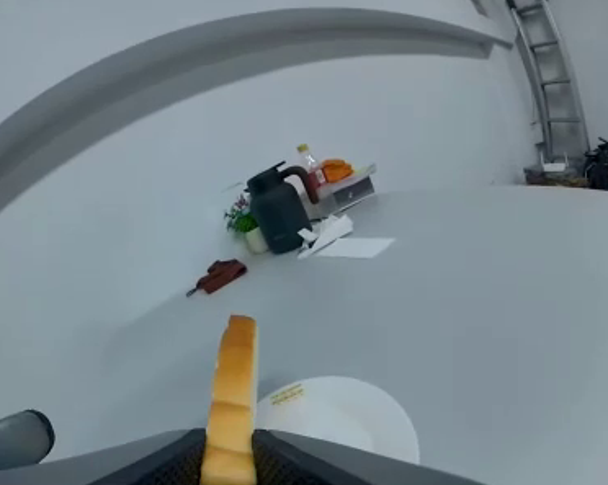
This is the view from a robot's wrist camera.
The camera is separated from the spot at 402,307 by 28.7 centimetres.
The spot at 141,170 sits 65.5 centimetres from the camera.
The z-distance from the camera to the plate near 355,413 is 16.9 centimetres.
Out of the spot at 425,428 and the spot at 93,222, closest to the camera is the spot at 425,428.
